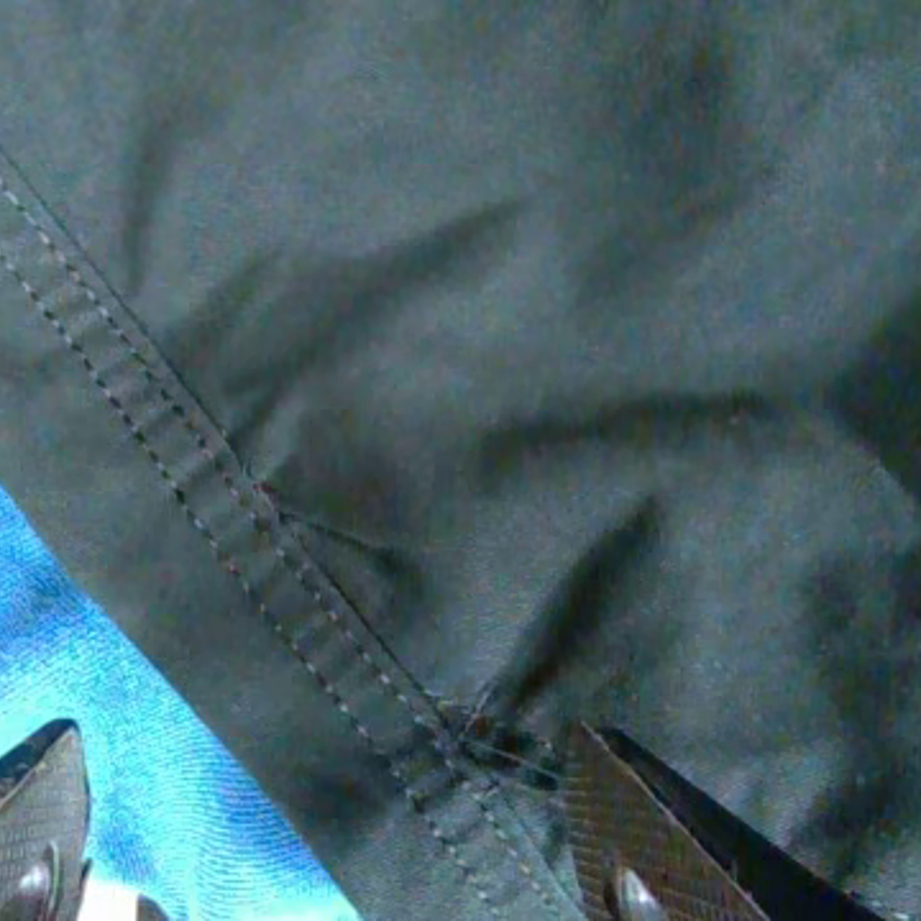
(1) What's the spacing between the jaw tips and the black garment at 610,333, in centimetres?
Solution: 8 cm
